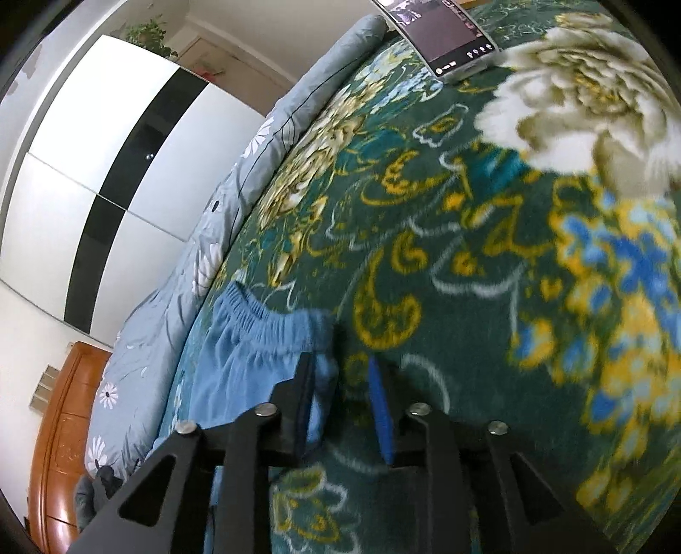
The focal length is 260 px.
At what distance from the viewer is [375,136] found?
0.230 m

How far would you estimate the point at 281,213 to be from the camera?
333 millimetres

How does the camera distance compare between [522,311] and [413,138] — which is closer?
[522,311]

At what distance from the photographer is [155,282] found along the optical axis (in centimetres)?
155.7

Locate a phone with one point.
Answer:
[443, 34]

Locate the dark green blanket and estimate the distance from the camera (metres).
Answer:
(468, 255), 0.114 metres

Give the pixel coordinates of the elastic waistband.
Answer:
[264,319]

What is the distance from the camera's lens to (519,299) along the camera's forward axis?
0.292 ft

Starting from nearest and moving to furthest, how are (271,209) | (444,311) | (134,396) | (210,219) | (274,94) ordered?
(444,311)
(271,209)
(210,219)
(134,396)
(274,94)

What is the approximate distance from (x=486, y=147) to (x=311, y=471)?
22.1 centimetres

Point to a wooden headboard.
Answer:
[59,426]

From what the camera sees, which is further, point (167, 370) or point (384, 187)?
point (167, 370)

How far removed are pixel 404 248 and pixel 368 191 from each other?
0.245ft

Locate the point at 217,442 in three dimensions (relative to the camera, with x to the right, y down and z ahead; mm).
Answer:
(-39, 47, 67)

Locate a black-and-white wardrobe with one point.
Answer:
(106, 170)

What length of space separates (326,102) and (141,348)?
1316 millimetres

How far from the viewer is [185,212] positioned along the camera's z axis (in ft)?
4.928

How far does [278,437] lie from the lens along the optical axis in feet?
0.232

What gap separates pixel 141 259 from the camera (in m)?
1.445

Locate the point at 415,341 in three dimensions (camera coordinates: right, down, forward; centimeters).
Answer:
(3.6, 2.3, 12.0)

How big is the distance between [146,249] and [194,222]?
412mm

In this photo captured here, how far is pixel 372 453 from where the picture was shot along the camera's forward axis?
10.9cm
